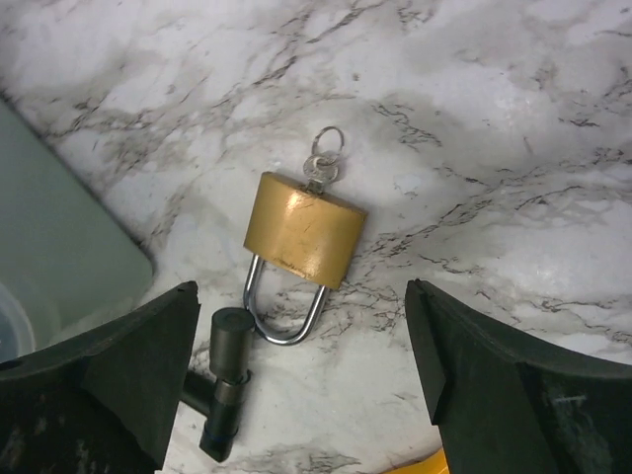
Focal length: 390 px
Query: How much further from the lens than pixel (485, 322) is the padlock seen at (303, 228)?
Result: ~12.4 centimeters
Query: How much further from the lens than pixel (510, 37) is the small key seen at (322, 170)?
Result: ~4.0 centimeters
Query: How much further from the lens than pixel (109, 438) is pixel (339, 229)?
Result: ~13.2 centimeters
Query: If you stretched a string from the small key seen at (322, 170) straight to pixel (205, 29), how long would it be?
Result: ~11.4 centimeters
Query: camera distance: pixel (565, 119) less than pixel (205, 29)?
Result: Yep
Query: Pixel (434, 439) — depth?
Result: ~24.8 centimeters
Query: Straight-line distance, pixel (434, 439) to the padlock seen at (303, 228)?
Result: ~16.1 centimeters
